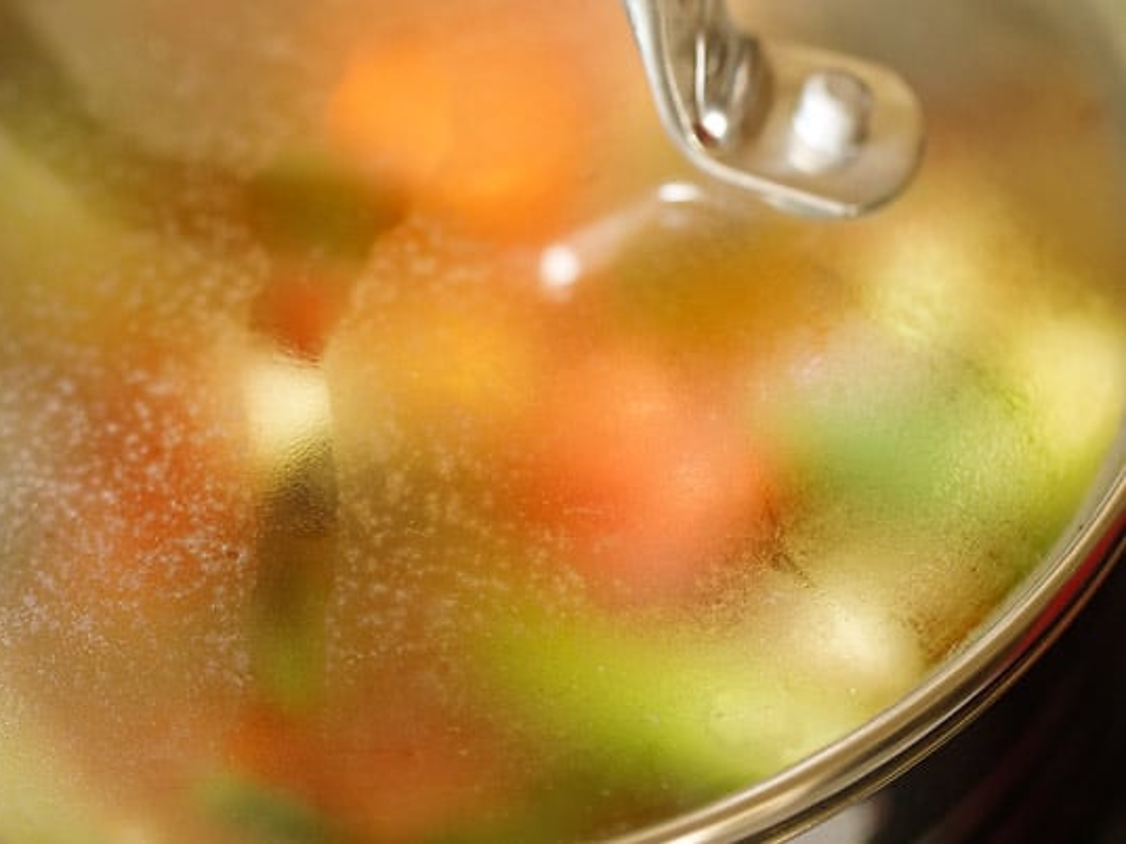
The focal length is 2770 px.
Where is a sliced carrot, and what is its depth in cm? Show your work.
Location: (469, 129)
Edge pixels: (332, 93), (585, 162)
Span in pixels = sqrt((585 - 332)^2 + (162 - 93)^2) = 262 px
Actual span: about 2.4 cm
Depth = focal length * actual span / span in pixels = 2770 * 2.4 / 262 = 25.4 cm
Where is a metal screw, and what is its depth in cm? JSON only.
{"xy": [830, 120], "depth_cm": 25.0}
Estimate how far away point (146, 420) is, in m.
0.24
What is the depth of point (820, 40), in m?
0.26
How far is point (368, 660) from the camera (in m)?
0.23
